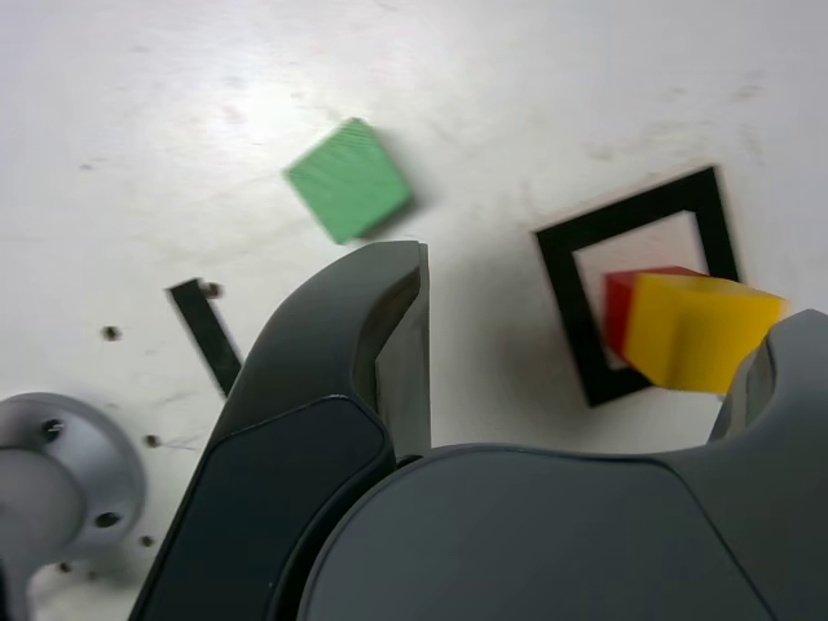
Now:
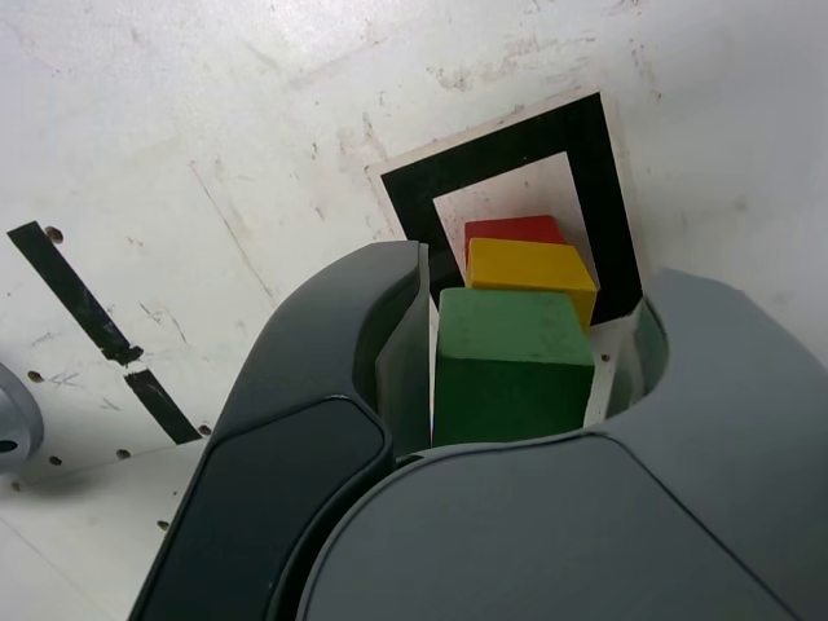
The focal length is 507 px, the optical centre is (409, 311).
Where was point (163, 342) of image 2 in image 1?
hidden
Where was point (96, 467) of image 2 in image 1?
hidden
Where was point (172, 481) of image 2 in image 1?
hidden
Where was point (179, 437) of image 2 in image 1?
hidden
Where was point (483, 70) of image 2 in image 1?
[624, 146]
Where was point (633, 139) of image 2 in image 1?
[744, 200]
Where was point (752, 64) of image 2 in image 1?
out of view
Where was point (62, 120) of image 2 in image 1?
[250, 185]
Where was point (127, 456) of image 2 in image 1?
hidden
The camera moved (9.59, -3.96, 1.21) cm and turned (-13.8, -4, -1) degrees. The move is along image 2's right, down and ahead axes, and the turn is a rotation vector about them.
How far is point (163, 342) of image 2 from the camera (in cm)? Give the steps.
Match in image 1: hidden, so can't triangulate
Depth by eye ≈ 28.4 cm
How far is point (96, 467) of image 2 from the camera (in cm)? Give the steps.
Match in image 1: hidden, so can't triangulate
Depth by eye ≈ 33.8 cm
